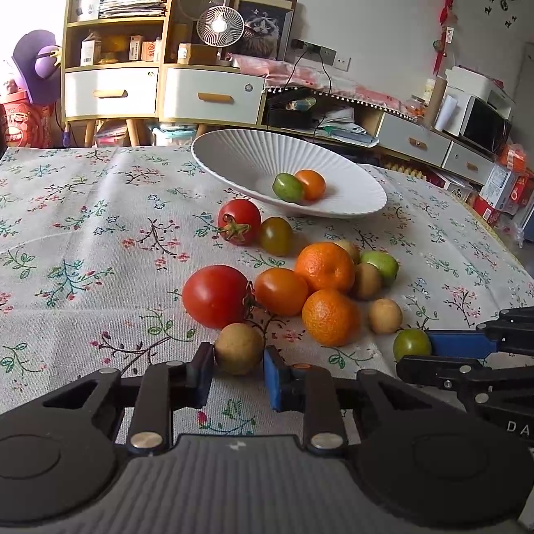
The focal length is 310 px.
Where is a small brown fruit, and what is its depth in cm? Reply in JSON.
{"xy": [238, 348], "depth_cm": 14.4}
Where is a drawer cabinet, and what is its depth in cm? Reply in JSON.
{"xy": [169, 94], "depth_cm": 92.0}
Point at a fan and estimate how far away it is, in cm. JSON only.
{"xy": [219, 26], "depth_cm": 85.4}
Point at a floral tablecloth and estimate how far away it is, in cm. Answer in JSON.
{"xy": [54, 255], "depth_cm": 20.1}
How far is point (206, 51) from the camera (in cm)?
87.4
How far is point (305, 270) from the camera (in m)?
0.196
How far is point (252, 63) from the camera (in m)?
0.917
